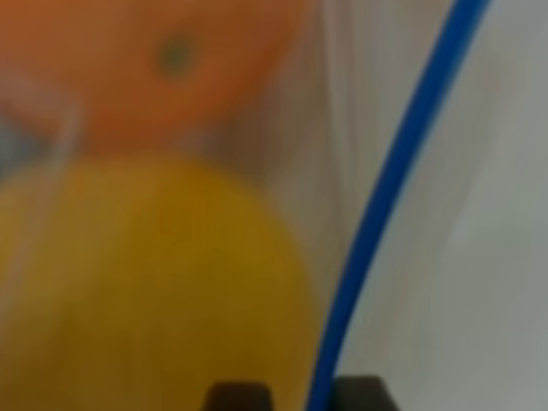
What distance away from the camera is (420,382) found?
182 millimetres

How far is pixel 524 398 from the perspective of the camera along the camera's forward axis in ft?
0.563

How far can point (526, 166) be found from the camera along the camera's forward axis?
0.567ft

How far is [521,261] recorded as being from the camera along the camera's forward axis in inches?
6.80

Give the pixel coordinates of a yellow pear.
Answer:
[75, 331]

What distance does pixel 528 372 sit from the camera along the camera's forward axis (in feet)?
0.563

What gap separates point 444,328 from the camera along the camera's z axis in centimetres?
18.0
